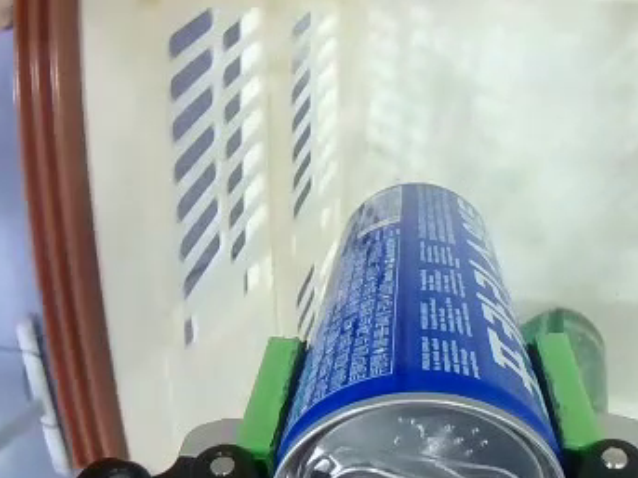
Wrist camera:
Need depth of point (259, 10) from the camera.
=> 8.4 inches
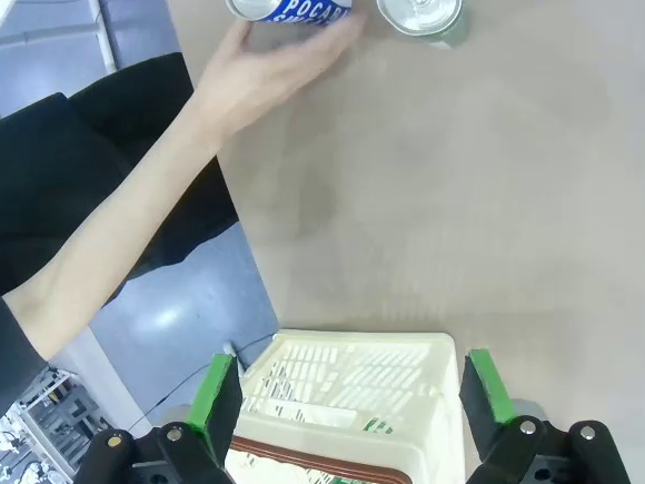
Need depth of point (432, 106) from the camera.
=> 13.9 inches
